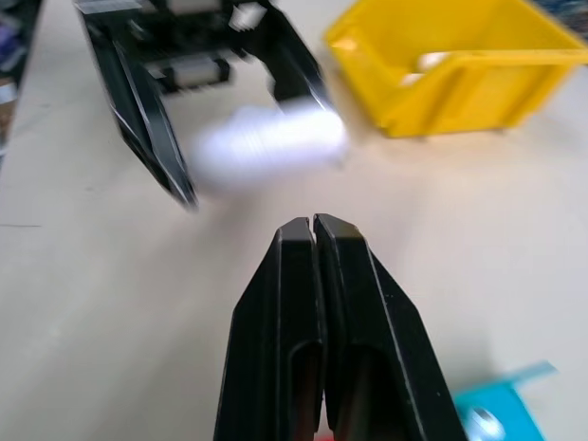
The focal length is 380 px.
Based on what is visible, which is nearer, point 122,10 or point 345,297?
point 345,297

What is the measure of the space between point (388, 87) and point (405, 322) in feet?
0.879

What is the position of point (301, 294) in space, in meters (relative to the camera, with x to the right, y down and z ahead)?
(0.001, 0.013, 0.064)

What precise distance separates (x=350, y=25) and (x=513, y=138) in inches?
7.86

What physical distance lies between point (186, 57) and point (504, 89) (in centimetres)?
26.0

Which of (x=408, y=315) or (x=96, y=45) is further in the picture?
(x=96, y=45)

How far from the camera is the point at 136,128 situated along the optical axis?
4.86 inches

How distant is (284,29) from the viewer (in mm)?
160

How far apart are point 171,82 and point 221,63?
2.5 cm

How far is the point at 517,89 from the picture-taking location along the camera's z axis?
308mm

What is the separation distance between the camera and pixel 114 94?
12.7 centimetres

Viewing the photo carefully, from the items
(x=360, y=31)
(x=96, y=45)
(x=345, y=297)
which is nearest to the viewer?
(x=345, y=297)

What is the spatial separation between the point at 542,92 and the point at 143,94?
335 mm

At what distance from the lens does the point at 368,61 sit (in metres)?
0.317

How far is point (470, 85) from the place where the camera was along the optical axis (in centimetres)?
28.5

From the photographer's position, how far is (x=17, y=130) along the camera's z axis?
270mm

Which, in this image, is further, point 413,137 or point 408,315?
point 413,137

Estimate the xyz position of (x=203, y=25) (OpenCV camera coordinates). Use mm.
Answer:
(-39, -84, 158)

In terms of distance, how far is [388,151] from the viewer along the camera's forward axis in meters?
0.328

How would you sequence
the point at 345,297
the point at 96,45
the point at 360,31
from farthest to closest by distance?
the point at 360,31 > the point at 96,45 > the point at 345,297

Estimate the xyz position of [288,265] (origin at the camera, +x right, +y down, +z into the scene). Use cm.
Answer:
(-0.1, 0.8, 7.0)

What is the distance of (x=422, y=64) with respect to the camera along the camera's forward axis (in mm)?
372

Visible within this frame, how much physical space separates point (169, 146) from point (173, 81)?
59 mm
